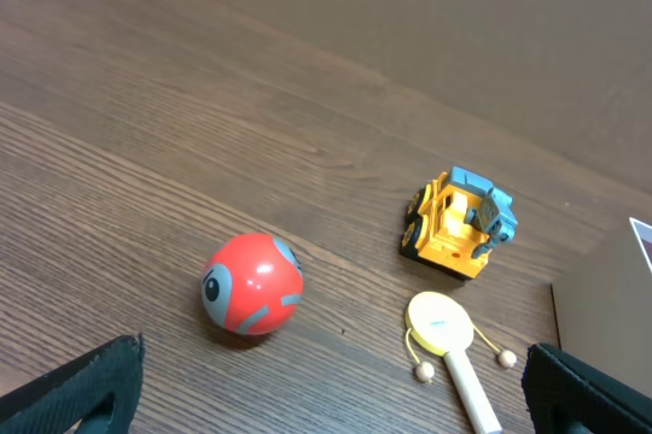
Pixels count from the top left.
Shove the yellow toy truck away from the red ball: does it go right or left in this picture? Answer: right
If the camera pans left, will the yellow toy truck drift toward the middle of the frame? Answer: no
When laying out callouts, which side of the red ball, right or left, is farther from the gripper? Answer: left
